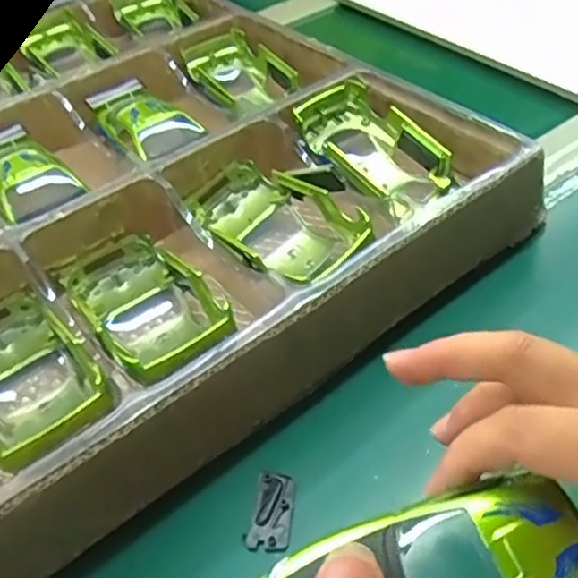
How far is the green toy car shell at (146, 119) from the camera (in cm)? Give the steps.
Edge pixels: (86, 99), (206, 133)
Real span ≈ 8.8 cm
Span in pixels = √((206 − 86)² + (133 − 99)²) = 125 px
Focal length ≈ 660 px
Depth = focal length × real span / span in pixels = 660 × 8.8 / 125 = 46.5 cm
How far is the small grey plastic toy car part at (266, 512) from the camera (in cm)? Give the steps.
Edge pixels: (275, 472), (264, 552)
Real span ≈ 3.4 cm
Span in pixels = √((275 − 264)² + (552 − 472)²) = 81 px
Depth = focal length × real span / span in pixels = 660 × 3.4 / 81 = 27.7 cm
